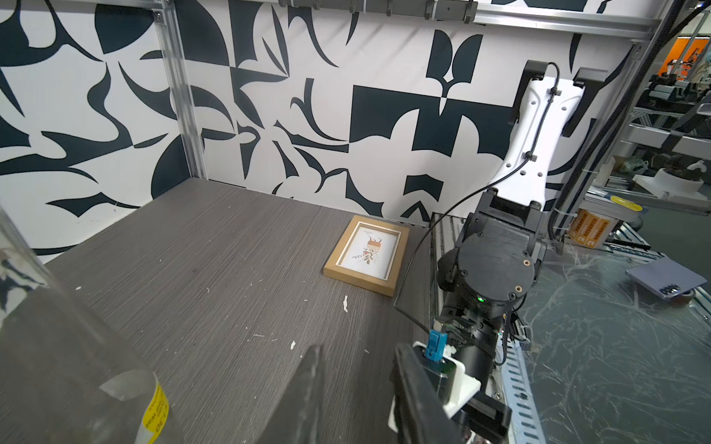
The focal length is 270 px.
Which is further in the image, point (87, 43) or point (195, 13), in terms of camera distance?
point (195, 13)

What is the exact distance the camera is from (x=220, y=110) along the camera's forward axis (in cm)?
74.9

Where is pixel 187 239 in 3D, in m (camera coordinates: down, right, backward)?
(0.035, -0.364, -0.593)

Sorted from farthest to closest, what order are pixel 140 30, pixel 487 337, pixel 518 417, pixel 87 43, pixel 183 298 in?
pixel 140 30 > pixel 87 43 > pixel 183 298 > pixel 518 417 > pixel 487 337

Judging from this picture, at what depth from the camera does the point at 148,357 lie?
395 millimetres

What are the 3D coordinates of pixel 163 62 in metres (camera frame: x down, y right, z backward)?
(-0.384, -0.493, -0.680)

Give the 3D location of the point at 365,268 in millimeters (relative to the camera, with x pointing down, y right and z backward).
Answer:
(87, 22, -560)

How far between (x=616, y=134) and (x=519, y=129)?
405 mm

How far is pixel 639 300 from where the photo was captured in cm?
57.0

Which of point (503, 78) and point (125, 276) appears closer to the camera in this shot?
point (125, 276)

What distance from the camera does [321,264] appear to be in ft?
1.887

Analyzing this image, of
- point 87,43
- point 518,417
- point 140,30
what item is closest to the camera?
point 518,417

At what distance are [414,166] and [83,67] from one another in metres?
0.737

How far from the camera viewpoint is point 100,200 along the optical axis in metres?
0.603

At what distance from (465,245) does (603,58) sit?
0.591 m

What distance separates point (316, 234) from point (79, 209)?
496 mm

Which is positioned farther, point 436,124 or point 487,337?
point 436,124

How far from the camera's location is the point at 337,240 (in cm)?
64.1

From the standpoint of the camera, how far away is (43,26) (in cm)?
45.5

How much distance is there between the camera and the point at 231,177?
857 millimetres

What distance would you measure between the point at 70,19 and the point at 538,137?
806 mm

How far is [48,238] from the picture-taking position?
1.726 feet

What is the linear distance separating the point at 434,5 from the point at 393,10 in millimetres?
81
